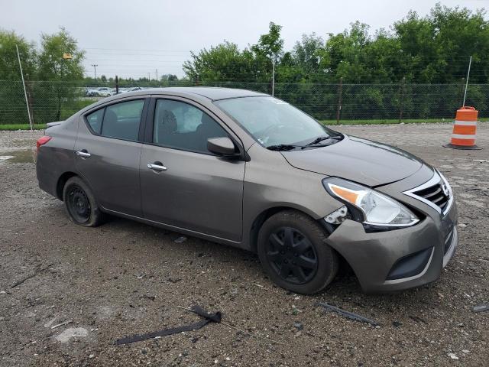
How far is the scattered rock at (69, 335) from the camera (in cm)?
282.2
